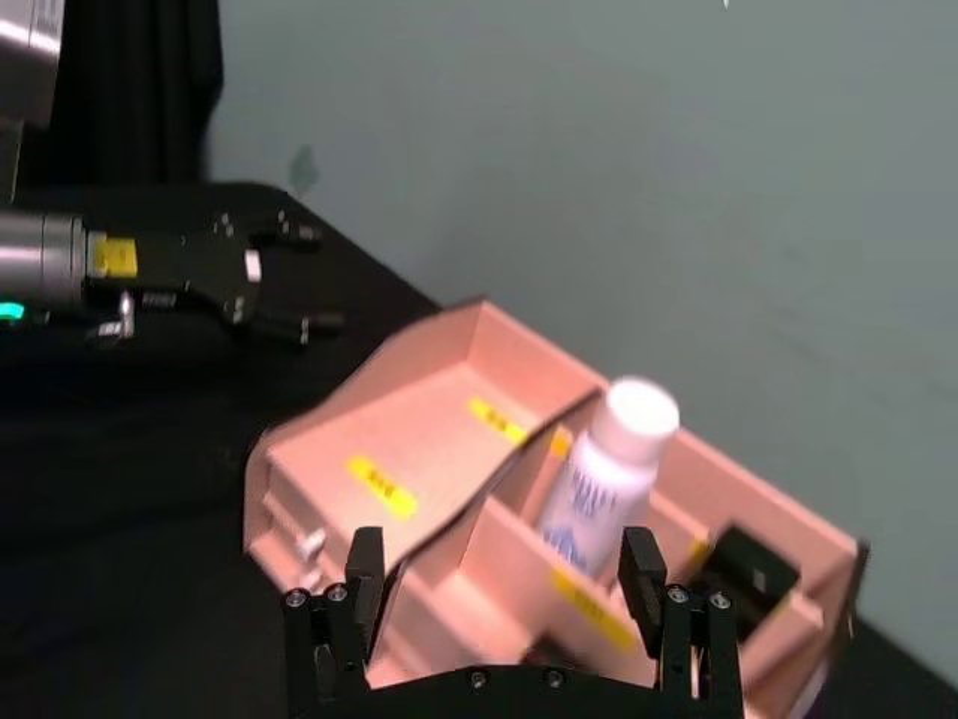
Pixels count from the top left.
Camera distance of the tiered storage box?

37.6cm

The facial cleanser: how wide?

4.1cm

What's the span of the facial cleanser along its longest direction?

9.9cm

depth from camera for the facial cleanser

26.8cm

